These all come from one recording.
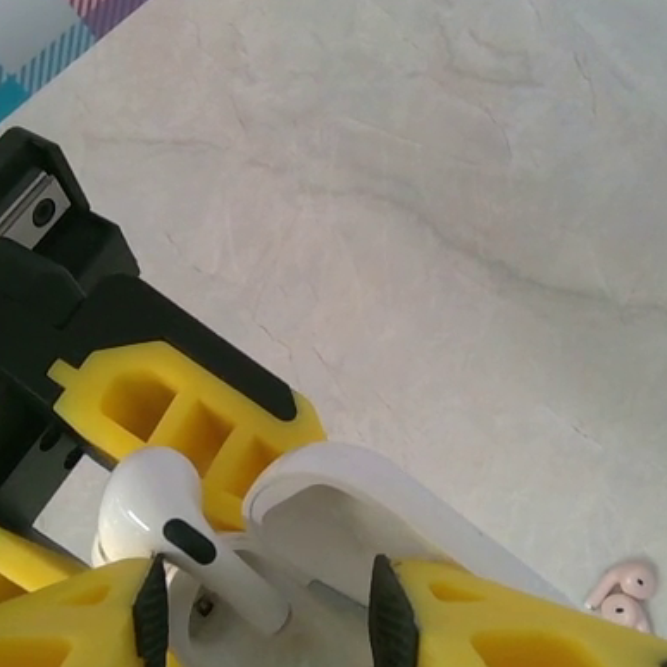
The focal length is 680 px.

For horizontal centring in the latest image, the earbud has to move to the left.
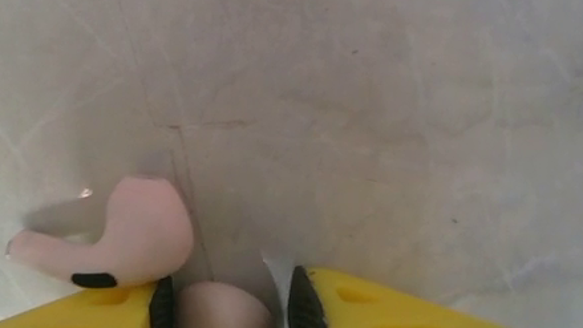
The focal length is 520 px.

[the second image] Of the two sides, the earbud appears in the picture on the left.
